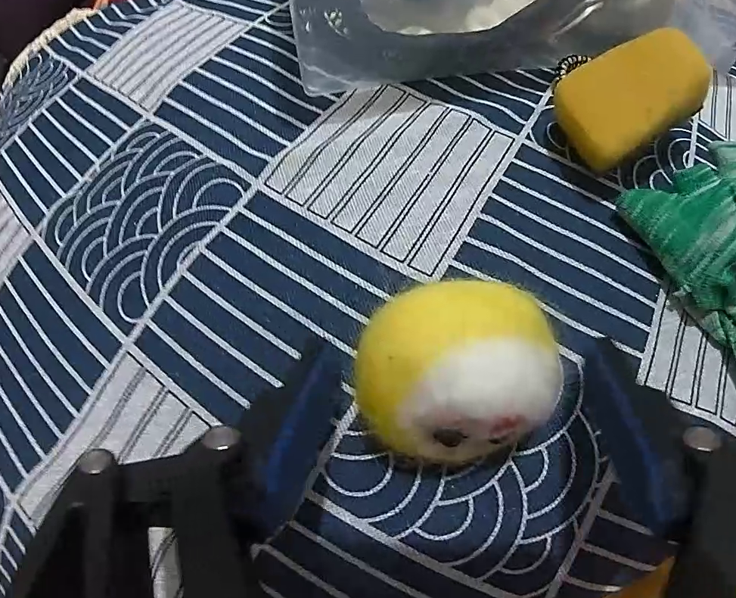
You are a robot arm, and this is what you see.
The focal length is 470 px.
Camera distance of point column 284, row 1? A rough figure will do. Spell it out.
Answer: Twenty-two centimetres.
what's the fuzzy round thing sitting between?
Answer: the two gripper jaws
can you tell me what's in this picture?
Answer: a dark gripper is open around a fuzzy yellow and white ball-shaped thing on a navy and white patterned cloth, with a mustard block, some green fabric and a clear plastic container nearby.
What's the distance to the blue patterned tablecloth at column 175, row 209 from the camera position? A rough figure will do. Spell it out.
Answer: Sixteen centimetres.
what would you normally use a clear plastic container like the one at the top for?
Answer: holding or storing things
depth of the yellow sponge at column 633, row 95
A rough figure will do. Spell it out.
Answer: Thirteen centimetres.
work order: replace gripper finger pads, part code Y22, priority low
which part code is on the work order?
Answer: the part code is Y22.
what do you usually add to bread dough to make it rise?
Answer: yeast
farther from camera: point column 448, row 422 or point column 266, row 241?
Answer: Point column 266, row 241.
